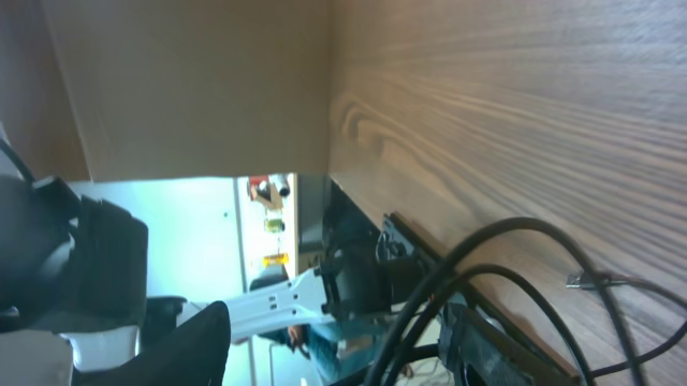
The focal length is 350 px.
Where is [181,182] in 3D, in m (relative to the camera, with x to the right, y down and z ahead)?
(-1.013, -0.062, 2.225)

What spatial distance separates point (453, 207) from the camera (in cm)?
45.0

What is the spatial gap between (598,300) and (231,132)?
81.8 cm

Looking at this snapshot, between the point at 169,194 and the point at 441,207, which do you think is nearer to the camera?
the point at 441,207

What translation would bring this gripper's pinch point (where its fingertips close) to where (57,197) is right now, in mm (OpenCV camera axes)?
(-169, -32, 111)

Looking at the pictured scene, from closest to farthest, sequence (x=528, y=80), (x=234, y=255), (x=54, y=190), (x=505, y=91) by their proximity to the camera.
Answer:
(x=54, y=190) → (x=528, y=80) → (x=505, y=91) → (x=234, y=255)

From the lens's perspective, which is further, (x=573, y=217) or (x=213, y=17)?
(x=213, y=17)

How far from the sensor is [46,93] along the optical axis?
77.5 cm

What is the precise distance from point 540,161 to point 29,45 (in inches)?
38.79

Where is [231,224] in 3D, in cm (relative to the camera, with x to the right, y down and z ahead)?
(-75.0, 22.3, 240.1)

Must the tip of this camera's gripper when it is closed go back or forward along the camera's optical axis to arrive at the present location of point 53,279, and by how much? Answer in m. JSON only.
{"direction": "forward", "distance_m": 0.111}

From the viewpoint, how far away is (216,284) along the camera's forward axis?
2.530 metres

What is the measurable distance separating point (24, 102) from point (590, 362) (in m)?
1.095

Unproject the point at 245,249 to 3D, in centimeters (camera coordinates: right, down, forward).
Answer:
(-67.4, 40.6, 247.8)

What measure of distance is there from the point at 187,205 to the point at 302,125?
1655 mm

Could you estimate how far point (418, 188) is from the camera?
20.92 inches

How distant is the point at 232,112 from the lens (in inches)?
34.29

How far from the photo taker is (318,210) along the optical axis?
2477 millimetres

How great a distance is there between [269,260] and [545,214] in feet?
7.686

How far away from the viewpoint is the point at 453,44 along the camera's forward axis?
421 mm

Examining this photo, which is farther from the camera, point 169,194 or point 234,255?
point 234,255

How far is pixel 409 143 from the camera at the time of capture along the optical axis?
544 mm

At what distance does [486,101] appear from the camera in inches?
14.81

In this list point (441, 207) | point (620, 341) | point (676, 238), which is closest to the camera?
point (676, 238)

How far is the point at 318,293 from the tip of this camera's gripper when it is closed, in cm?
35.0

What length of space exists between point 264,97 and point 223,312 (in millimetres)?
843

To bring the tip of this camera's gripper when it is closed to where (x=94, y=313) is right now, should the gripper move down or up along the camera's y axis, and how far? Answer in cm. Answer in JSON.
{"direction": "down", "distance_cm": 4.3}
